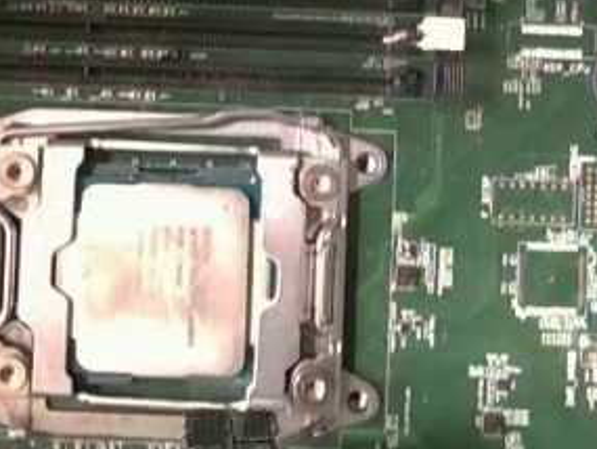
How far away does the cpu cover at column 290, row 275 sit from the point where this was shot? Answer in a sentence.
The depth of the cpu cover at column 290, row 275 is 0.194 meters.

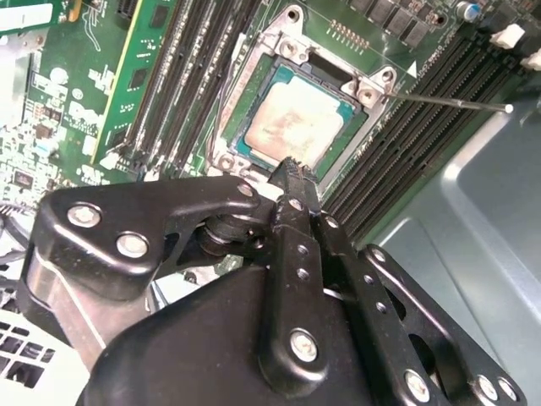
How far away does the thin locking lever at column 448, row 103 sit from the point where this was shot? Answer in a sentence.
The depth of the thin locking lever at column 448, row 103 is 0.128 meters.

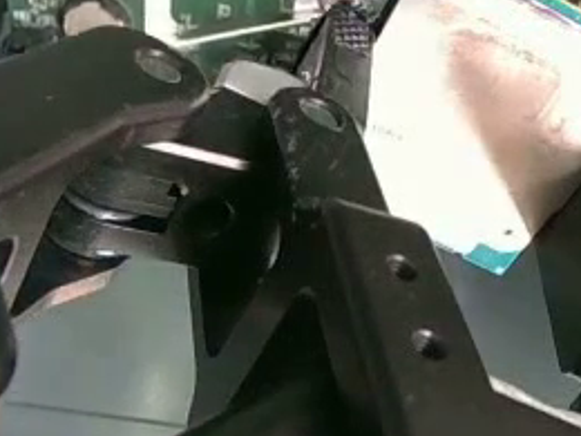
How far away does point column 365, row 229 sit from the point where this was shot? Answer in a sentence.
The depth of point column 365, row 229 is 0.090 meters.

